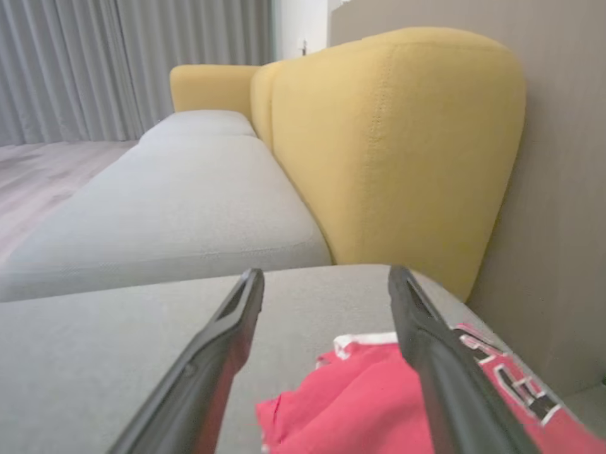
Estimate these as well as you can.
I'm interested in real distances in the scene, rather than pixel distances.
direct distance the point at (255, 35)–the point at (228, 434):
3.46 m
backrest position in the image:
(397, 145)
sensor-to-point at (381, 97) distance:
0.46 m
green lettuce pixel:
no green lettuce visible
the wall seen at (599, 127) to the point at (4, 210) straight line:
2.21 m
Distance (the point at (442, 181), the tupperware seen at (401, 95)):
not in the image
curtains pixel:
(76, 63)
